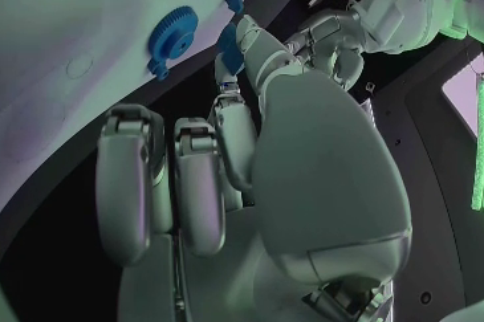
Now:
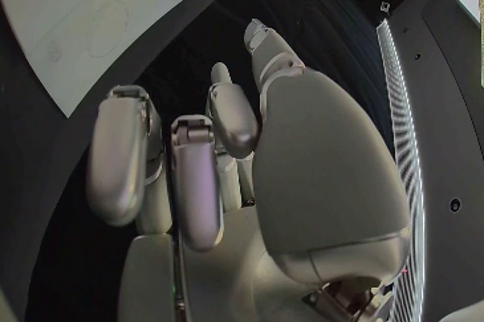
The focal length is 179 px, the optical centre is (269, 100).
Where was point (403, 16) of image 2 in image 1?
[387, 99]
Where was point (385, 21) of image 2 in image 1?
[368, 101]
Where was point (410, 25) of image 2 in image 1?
[393, 109]
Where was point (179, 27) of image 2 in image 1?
[150, 99]
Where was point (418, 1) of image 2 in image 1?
[403, 87]
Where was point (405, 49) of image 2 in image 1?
[385, 133]
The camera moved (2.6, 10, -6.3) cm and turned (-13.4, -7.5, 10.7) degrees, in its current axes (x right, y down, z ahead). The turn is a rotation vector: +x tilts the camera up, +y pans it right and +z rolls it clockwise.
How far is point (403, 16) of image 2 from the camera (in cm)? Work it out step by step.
Match in image 1: (387, 99)
Lens distortion: too large to triangulate
Estimated depth ≈ 215.9 cm
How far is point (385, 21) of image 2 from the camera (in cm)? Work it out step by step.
Match in image 1: (368, 101)
Lens distortion: too large to triangulate
Estimated depth ≈ 251.3 cm
